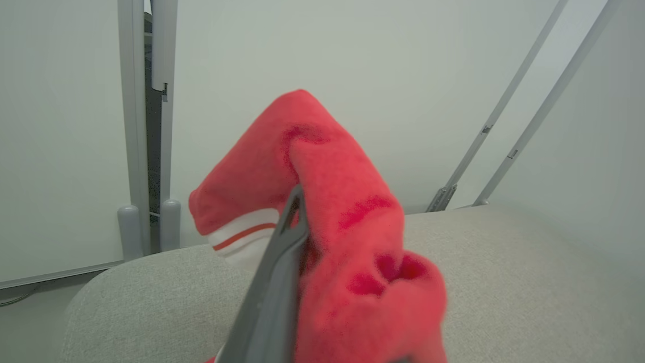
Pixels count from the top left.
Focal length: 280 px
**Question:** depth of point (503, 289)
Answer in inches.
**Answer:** 18.4 in.

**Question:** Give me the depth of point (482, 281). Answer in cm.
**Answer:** 46.8 cm.

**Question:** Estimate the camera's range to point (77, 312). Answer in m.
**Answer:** 0.294 m.

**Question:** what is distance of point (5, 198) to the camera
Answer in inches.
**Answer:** 16.8 in.

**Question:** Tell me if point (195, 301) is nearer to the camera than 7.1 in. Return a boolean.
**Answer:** False

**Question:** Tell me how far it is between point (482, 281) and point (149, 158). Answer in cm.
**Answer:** 64.1 cm.

